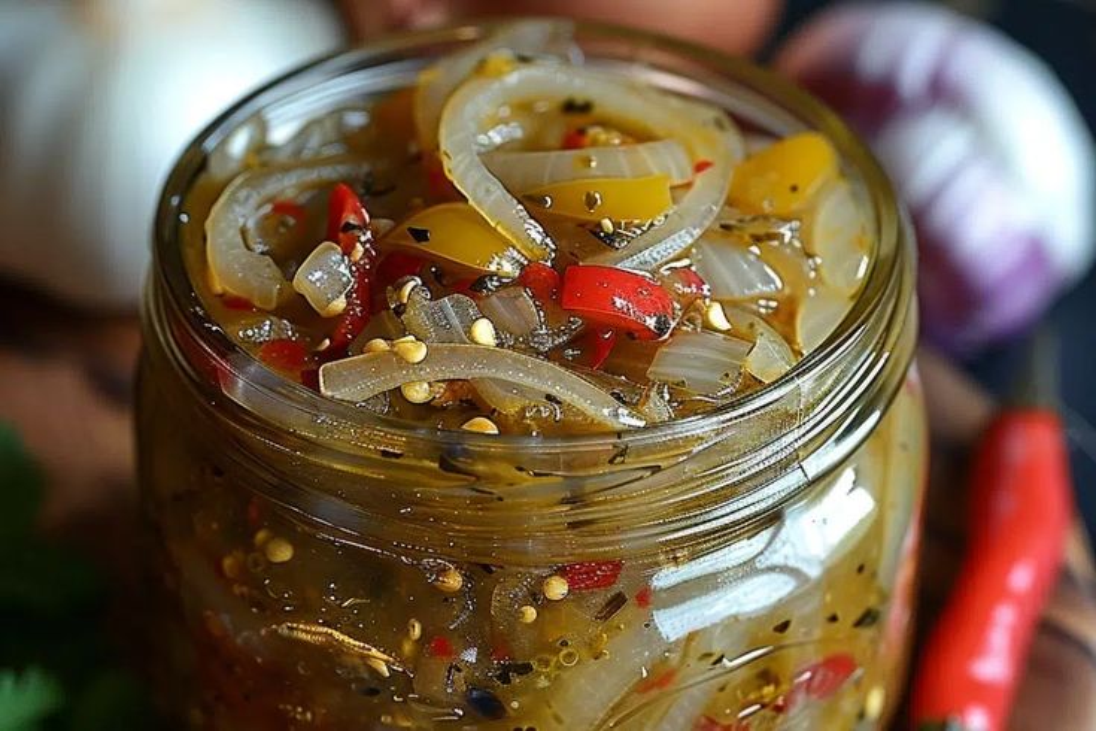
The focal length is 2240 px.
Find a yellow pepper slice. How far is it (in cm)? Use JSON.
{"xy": [604, 199], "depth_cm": 23.1}
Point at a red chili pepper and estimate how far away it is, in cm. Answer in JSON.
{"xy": [351, 242], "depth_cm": 23.2}
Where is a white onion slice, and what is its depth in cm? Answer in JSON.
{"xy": [471, 367], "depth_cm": 21.6}
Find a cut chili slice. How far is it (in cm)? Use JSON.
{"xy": [618, 300], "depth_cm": 22.1}
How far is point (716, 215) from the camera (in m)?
0.236
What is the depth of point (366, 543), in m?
0.221
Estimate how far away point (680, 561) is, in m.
0.222
